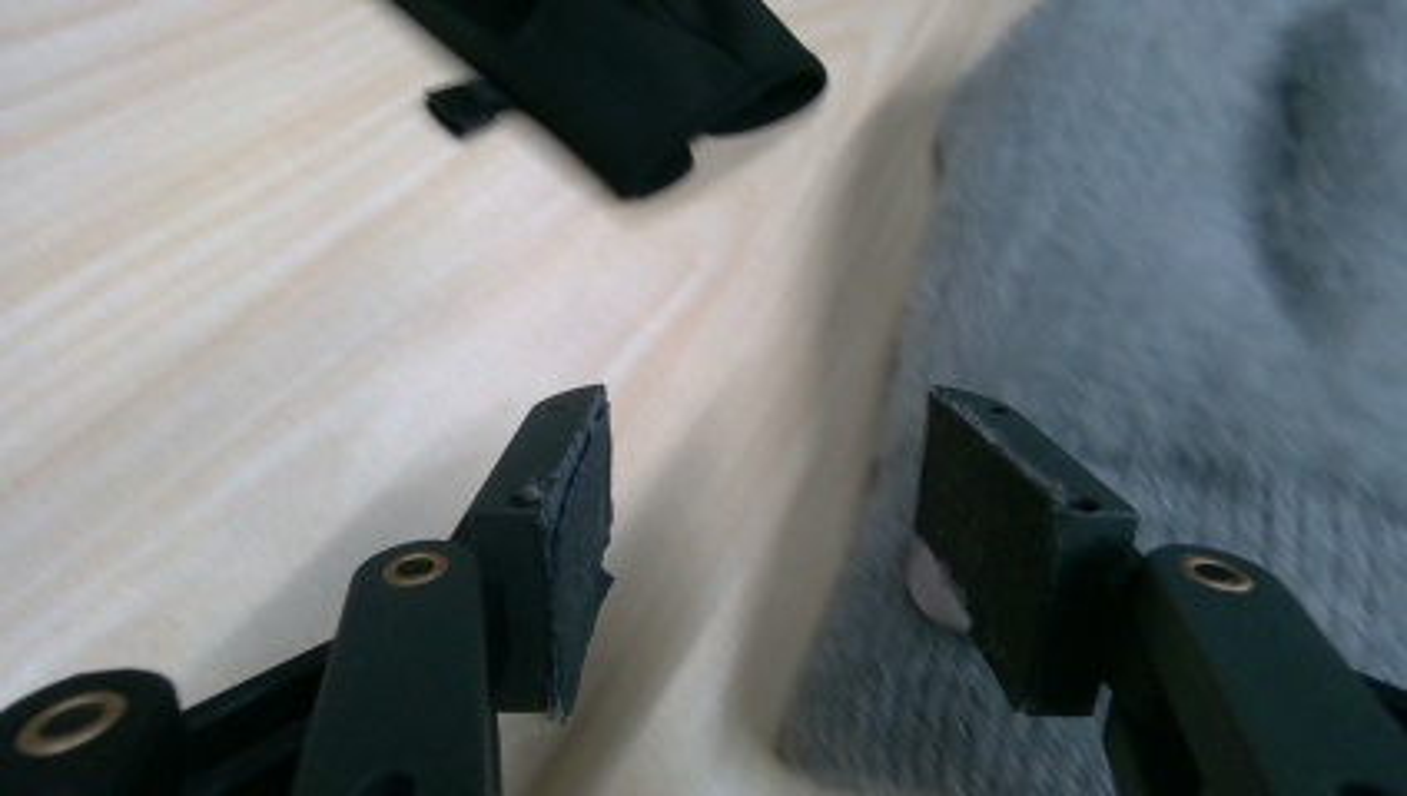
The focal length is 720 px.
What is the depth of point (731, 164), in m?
0.196
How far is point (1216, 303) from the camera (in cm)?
14.5
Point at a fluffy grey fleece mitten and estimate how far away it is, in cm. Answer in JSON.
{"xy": [1159, 290], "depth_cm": 14.8}
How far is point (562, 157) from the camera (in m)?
0.179
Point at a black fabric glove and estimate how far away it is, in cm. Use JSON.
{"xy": [638, 74], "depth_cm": 17.6}
